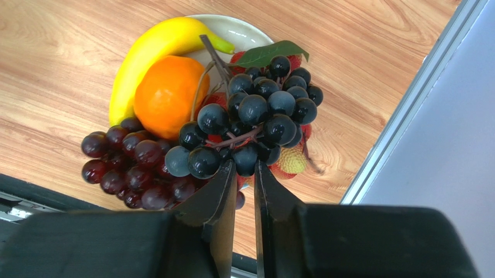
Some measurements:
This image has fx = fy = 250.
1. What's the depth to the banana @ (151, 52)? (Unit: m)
0.236
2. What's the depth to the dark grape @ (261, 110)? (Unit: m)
0.144
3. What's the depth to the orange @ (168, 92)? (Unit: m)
0.210
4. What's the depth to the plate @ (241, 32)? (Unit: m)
0.273
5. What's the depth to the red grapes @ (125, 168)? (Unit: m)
0.211
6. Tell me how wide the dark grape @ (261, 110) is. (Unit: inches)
0.7
